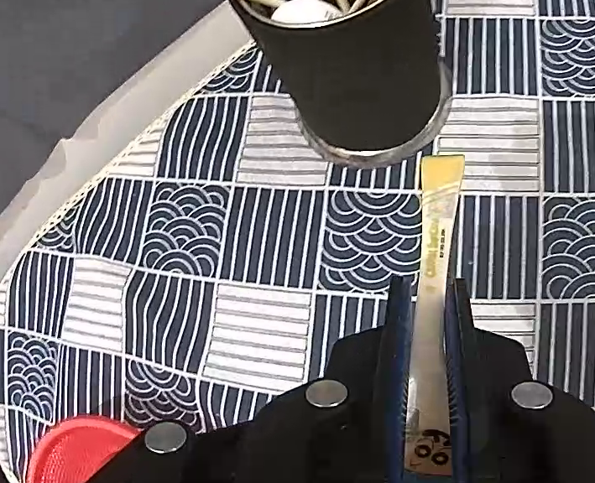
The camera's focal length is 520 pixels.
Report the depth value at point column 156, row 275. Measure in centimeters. about 39.3 centimeters
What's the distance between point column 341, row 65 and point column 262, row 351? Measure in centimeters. about 20.4 centimeters
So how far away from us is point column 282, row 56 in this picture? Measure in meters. about 0.244 meters
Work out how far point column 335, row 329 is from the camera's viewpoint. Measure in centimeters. about 34.3 centimeters
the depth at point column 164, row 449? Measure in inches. about 2.9 inches
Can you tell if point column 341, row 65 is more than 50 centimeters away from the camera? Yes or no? no
